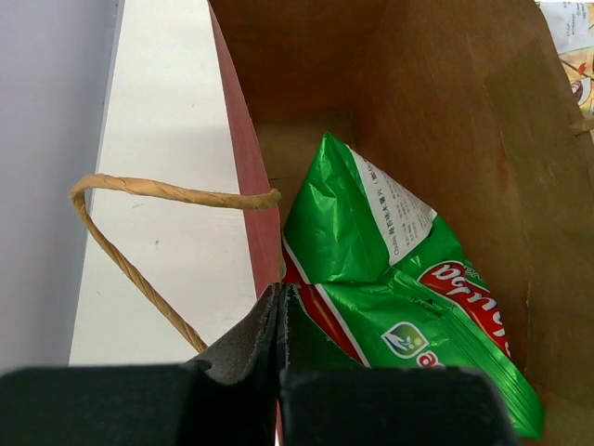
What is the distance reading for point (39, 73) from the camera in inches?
14.17

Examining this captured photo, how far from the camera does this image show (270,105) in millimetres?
328

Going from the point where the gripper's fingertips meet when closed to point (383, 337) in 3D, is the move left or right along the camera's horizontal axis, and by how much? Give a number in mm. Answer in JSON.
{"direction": "right", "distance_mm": 43}

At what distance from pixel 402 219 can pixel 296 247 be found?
54mm

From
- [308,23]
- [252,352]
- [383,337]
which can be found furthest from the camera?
[308,23]

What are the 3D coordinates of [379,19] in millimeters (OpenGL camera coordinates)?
(48, 132, -229)

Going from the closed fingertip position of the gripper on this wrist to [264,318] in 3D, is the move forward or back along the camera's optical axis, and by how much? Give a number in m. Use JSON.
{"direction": "back", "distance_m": 0.047}

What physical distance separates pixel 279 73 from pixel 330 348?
0.813ft

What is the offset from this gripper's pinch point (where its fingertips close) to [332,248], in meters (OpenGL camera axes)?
(0.022, 0.014, -0.019)

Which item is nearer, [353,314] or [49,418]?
[49,418]

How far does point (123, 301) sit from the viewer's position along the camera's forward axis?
39.8cm

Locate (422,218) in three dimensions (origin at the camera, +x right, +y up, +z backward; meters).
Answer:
(0.061, 0.004, -0.184)

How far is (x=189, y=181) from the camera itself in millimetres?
403

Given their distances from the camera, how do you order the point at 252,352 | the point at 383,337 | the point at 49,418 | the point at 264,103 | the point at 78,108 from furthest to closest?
the point at 78,108 → the point at 264,103 → the point at 383,337 → the point at 252,352 → the point at 49,418

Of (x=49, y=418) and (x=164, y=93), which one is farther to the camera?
(x=164, y=93)

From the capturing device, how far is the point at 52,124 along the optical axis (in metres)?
0.382

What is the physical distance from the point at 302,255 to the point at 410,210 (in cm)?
5.9

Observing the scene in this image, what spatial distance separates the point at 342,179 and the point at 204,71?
31.7 cm

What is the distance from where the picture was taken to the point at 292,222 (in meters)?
0.177

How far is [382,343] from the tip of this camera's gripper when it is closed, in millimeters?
51

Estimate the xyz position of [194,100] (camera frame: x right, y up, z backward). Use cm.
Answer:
(-12.4, 14.2, -41.0)

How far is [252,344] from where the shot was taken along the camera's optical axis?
8.4cm

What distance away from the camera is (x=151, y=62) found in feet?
1.364

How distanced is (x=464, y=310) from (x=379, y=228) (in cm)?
5.2

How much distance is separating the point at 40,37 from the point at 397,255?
0.411 m

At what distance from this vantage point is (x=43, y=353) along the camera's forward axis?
393 millimetres

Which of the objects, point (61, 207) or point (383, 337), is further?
point (61, 207)
